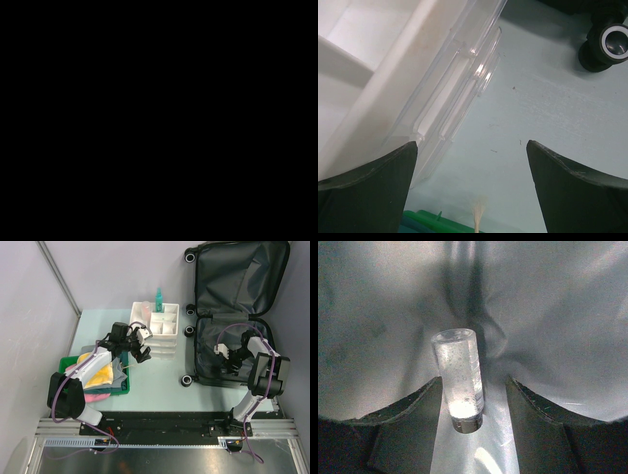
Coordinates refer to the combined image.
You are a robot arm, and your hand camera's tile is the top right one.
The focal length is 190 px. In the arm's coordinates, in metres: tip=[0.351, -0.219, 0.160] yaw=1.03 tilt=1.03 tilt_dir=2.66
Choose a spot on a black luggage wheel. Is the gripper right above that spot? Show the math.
Black luggage wheel: at (608, 43)
Where the gripper would land: (482, 143)
Error right in the picture: about 0.175 m
Error up in the picture: about 0.132 m
Picture right, in the arm's axes = (cos(yaw), sin(yaw)) = (cos(1.03), sin(1.03)) = (0.515, 0.857)
Picture up, in the arm's axes = (-sin(yaw), cos(yaw)) = (-0.857, 0.515)
Move = error right * picture right + error up * picture up = 0.175 * (0.515, 0.857) + 0.132 * (-0.857, 0.515) = (-0.023, 0.218) m
Goal = tip + move = (0.351, -0.219) + (-0.023, 0.218) = (0.328, -0.001) m
Length of the move = sqrt((-0.023)^2 + 0.218^2) = 0.219 m
Lined up (within 0.02 m)? 0.219 >= 0.02, so no
